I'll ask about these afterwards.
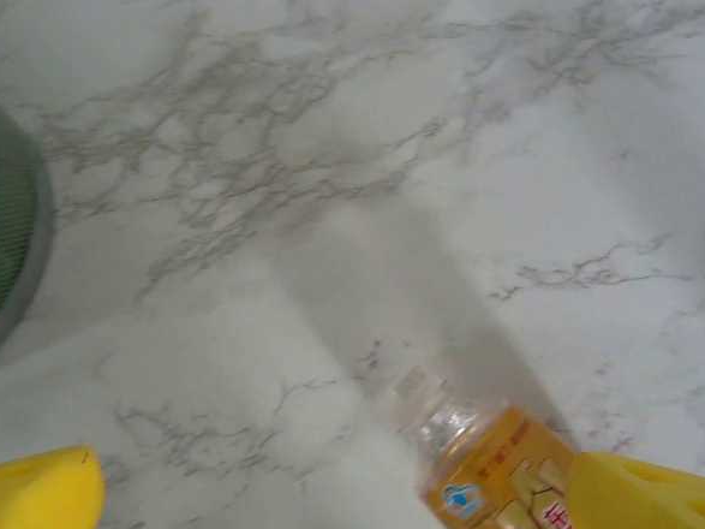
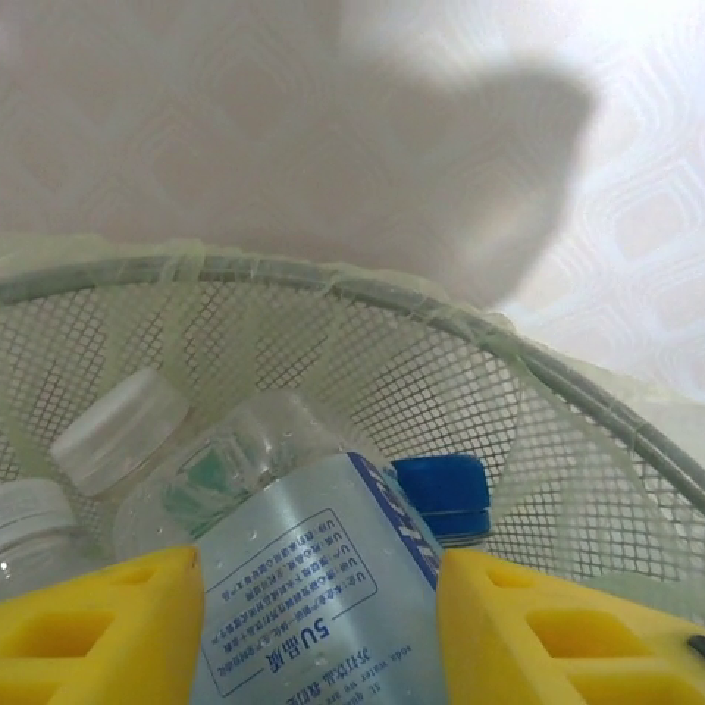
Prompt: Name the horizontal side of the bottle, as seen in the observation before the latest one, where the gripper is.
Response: Left

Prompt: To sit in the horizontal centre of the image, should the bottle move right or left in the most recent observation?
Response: Right

